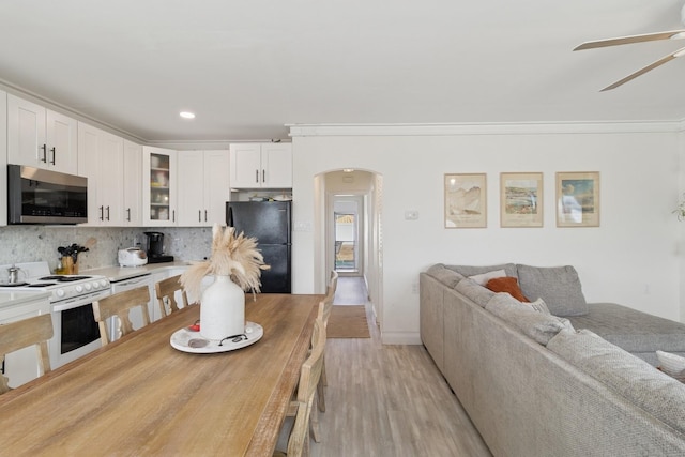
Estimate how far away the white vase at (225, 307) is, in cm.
154.5
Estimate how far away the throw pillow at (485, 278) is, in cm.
347.3
